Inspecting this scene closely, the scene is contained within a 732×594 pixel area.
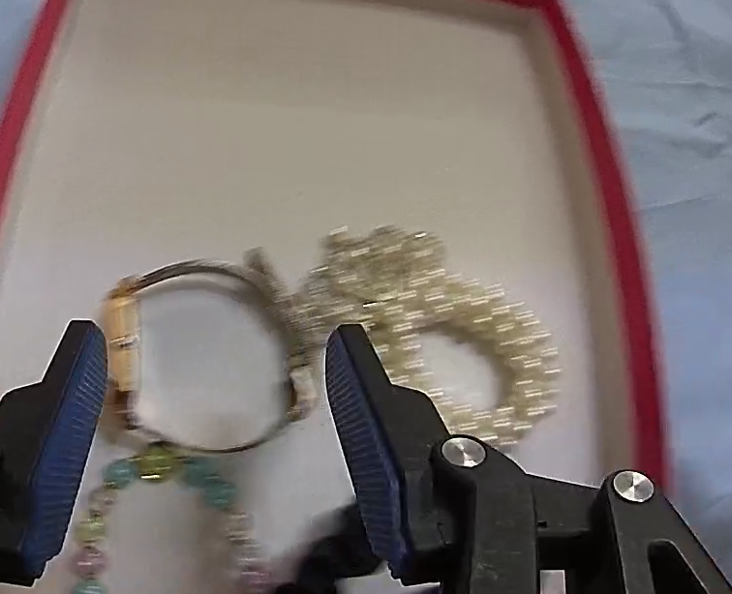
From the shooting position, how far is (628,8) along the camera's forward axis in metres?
0.287

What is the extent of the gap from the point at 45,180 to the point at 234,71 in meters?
0.082

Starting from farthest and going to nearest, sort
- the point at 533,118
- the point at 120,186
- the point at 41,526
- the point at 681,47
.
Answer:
1. the point at 681,47
2. the point at 533,118
3. the point at 120,186
4. the point at 41,526

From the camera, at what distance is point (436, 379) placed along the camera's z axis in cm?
19.0

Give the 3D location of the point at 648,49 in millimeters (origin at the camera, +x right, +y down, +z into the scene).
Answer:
(160, -121, 279)

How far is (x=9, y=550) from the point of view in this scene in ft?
0.201

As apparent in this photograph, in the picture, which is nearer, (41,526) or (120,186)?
(41,526)

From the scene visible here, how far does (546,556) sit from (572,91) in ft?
0.660

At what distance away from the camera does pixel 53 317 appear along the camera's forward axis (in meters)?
0.163

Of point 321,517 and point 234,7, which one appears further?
point 234,7

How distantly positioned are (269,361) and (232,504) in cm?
4.4

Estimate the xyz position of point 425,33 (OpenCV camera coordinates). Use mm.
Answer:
(29, -110, 238)

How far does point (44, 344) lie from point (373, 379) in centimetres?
11.0

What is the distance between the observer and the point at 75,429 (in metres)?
0.090

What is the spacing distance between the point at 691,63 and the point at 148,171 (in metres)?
0.295

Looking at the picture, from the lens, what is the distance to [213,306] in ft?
0.584

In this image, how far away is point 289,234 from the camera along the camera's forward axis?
193 millimetres

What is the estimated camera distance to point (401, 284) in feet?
0.619

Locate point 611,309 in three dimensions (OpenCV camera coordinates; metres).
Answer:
(0.090, 0.007, 0.205)

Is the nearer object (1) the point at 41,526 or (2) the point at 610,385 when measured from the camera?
(1) the point at 41,526

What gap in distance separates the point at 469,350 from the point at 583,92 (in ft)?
0.381

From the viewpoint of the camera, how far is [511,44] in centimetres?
25.1

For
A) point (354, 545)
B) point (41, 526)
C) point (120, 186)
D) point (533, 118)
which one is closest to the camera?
point (41, 526)
